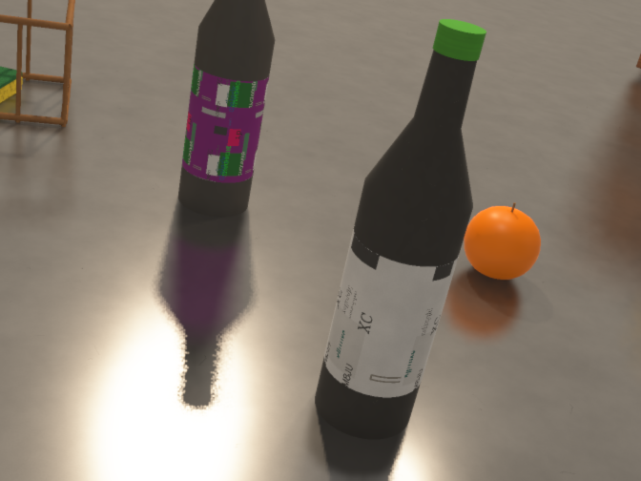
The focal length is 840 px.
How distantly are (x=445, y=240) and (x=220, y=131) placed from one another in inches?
14.29

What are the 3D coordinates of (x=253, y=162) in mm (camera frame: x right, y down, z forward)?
(-71, -82, 891)

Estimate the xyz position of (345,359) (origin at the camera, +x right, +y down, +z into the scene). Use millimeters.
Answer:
(18, 85, 603)

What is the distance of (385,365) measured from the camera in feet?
1.95

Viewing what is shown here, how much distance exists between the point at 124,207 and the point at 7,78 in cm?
31.0

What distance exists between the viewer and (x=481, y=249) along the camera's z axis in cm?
85.3

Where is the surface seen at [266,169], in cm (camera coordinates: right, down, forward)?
(-6.5, -8.6, 102.6)

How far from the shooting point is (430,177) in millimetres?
537

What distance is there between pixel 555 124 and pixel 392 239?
959 millimetres

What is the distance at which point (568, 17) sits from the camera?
235.6 centimetres

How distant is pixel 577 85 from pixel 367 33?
0.44 metres

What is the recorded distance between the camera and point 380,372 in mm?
596

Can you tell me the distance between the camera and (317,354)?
707mm

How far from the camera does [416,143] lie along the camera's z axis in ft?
1.77

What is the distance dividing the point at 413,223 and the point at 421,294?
5.5cm

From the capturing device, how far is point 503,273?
85.7 centimetres

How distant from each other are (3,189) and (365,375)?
0.46 meters

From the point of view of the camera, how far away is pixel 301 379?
674 mm
